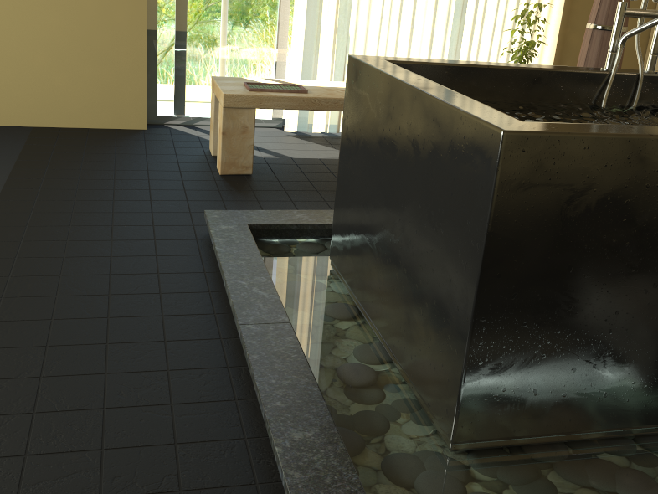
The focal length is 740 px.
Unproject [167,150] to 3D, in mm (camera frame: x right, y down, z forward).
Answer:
(-873, -521, 3970)

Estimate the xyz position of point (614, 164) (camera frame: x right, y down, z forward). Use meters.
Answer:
(0.57, -0.16, 1.49)

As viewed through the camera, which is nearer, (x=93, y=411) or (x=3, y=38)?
(x=93, y=411)

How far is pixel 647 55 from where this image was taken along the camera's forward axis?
500 centimetres

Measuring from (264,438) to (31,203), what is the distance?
1.81 meters

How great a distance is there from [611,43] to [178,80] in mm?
2734

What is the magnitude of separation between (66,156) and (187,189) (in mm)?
774

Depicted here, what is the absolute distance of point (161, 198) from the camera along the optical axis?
10.5 feet

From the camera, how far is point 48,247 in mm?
2596

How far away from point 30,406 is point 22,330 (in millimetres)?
384

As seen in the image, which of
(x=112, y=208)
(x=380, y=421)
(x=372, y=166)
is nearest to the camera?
(x=380, y=421)

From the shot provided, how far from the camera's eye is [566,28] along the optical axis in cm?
481

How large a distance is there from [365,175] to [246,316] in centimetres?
55

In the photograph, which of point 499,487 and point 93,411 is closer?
point 499,487

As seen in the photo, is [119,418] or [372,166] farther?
[372,166]

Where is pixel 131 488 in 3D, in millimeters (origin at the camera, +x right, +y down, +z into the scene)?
(-395, 484, 1496)

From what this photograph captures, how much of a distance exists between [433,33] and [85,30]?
81.0 inches

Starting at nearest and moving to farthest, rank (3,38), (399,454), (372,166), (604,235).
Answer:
1. (604,235)
2. (399,454)
3. (372,166)
4. (3,38)

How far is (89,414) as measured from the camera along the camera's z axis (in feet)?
5.61

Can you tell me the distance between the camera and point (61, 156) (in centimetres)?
369

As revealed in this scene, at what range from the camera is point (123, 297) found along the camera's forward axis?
228 cm

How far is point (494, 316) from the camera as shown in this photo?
1554 mm

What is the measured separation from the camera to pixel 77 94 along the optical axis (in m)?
4.20
